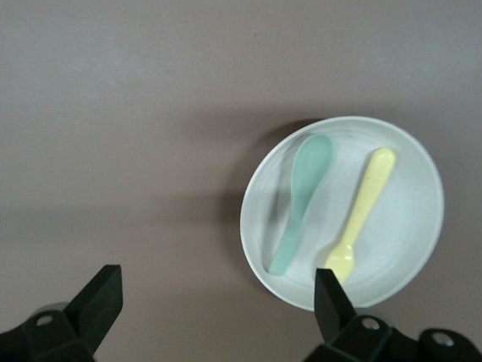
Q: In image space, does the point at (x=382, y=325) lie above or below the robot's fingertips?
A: below
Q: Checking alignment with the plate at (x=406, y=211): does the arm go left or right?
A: right
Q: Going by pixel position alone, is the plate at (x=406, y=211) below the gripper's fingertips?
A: no
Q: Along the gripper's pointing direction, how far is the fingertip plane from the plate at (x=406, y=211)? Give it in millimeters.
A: 174
